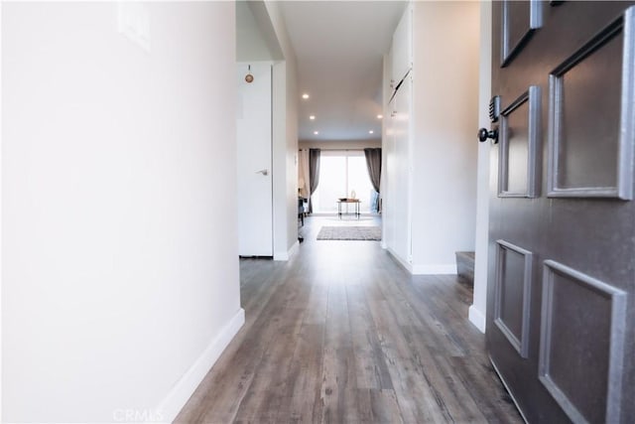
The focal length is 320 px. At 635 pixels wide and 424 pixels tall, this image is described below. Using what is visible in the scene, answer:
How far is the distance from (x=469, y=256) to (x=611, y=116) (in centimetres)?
213

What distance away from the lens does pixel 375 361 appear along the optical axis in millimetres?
1292

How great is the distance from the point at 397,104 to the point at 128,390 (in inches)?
126

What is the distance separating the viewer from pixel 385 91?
4.06 metres

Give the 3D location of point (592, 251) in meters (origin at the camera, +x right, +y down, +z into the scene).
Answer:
(0.51, 0.07, 0.60)

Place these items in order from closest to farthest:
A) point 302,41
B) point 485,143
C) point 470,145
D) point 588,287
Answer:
point 588,287 < point 485,143 < point 470,145 < point 302,41

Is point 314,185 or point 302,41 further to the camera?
point 314,185

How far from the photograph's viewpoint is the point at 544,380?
2.60 feet

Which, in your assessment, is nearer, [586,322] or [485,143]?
[586,322]

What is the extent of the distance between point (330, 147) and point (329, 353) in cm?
948

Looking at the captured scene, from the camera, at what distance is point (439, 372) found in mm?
1209

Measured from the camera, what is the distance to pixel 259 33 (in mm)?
2832

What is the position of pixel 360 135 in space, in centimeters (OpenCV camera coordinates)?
(129, -229, 962)

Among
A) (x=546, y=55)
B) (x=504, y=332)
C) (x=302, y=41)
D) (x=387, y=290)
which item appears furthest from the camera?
(x=302, y=41)

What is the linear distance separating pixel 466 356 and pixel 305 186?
929 centimetres

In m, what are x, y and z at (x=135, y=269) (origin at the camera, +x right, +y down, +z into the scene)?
(-0.45, 0.14, 0.80)

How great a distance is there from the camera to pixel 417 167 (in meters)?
2.73

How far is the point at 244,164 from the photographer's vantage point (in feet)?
11.4

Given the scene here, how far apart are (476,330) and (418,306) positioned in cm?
41

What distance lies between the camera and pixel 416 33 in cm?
266

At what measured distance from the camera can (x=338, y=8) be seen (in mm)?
3104

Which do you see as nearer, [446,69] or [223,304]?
[223,304]

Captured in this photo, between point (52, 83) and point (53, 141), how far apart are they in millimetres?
102
